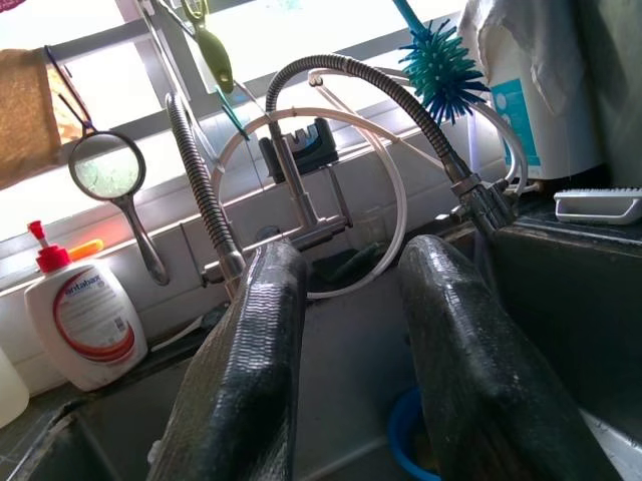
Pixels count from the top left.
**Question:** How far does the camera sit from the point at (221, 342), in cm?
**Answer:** Approximately 6.3 centimeters.

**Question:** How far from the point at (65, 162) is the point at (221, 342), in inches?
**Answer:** Approximately 19.0 inches.

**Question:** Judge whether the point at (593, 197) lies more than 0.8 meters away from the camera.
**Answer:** Nope.

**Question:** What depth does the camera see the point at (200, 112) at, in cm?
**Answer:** Approximately 47.5 centimeters.

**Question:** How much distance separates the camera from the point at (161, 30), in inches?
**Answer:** Approximately 17.7 inches.

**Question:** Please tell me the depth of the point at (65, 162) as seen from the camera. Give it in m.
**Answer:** Approximately 0.446 meters.

